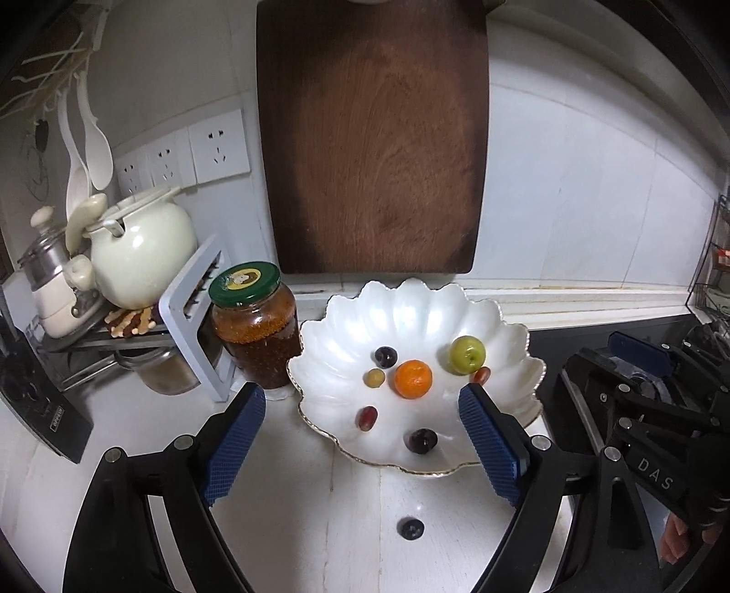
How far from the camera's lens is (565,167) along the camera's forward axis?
0.952 ft

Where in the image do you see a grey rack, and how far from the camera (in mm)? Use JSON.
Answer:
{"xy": [192, 315], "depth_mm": 266}

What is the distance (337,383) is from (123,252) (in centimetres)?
29.9

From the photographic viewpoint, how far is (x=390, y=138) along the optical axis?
27.1 centimetres

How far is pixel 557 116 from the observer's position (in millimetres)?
245

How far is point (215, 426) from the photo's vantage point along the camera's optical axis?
8.0 centimetres

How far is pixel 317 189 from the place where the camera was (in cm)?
31.0

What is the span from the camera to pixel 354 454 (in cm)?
21.1

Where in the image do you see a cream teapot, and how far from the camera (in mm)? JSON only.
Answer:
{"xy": [139, 253], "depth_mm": 236}

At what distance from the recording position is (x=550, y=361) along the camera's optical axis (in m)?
0.343

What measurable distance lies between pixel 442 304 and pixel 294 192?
0.836 ft

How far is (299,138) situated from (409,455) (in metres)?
0.363

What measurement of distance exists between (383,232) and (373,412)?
21.4cm

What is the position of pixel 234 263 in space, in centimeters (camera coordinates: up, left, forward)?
(7.2, 20.0, 40.6)

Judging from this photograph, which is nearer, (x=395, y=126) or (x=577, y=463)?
(x=577, y=463)

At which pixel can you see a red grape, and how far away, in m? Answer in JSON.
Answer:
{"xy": [367, 418], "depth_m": 0.282}

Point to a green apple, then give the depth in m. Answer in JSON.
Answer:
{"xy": [466, 355], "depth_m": 0.316}

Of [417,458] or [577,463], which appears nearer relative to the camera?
[577,463]

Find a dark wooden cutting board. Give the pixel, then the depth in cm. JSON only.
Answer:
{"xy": [370, 137], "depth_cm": 27.2}

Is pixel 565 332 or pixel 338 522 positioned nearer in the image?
pixel 338 522

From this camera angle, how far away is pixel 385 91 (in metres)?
0.237

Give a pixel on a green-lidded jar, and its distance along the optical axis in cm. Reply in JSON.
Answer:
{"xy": [256, 326], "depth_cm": 27.7}

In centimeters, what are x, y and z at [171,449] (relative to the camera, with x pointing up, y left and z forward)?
(-4.4, 6.0, 6.5)
